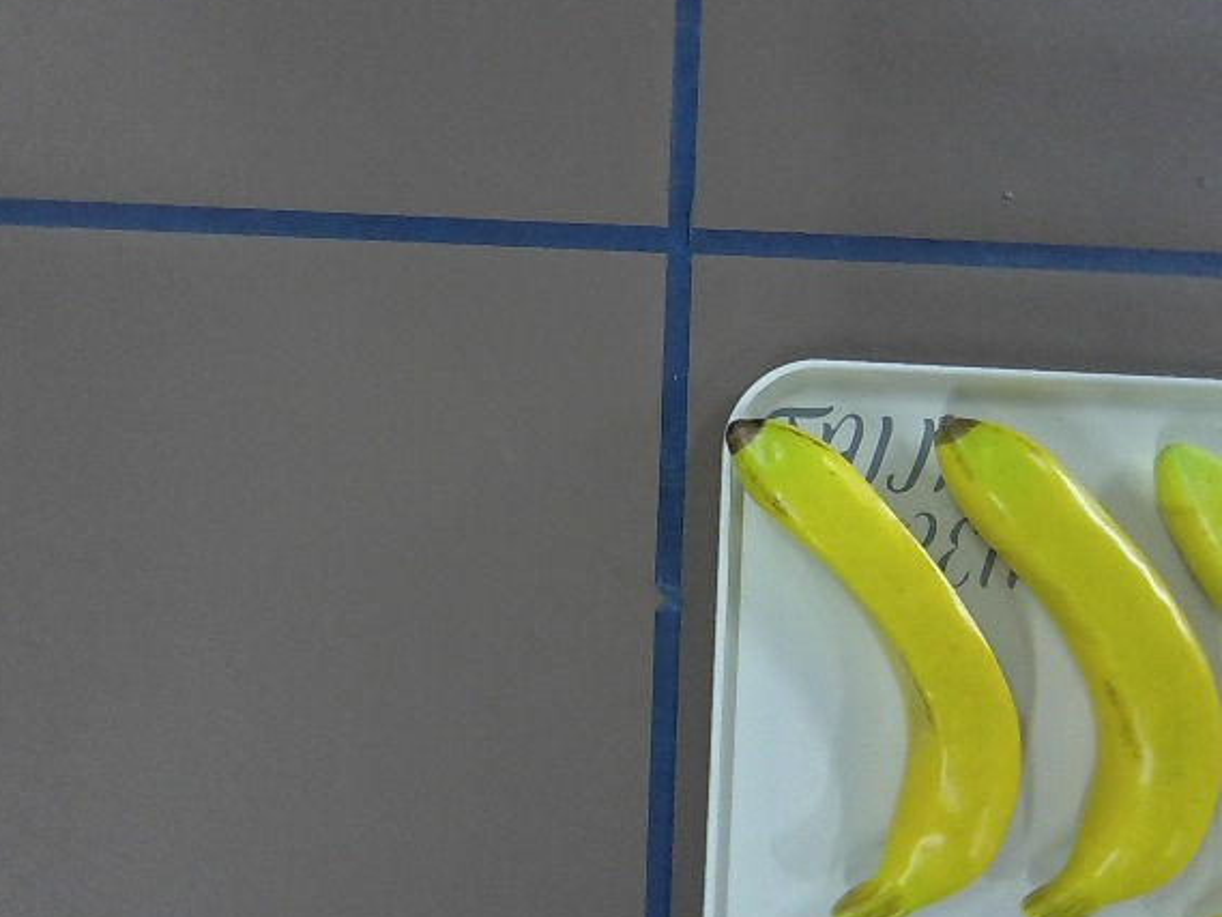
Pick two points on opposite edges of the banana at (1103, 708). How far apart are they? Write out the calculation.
Real span ≈ 16.6 cm
Opposite edges: (1056, 458), (1138, 895)
Span in pixels = √((1138 − 1056)² + (895 − 458)²) = 445 px
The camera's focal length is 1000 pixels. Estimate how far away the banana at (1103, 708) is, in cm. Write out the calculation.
Distance = focal length × real span / span in pixels = 1000 × 16.6 / 445 = 37.3 cm
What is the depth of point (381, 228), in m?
0.378
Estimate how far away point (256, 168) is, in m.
0.376
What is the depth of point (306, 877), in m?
0.378
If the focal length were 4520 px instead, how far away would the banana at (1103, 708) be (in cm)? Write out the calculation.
Distance = focal length × real span / span in pixels = 4520 × 16.6 / 445 = 168.6 cm
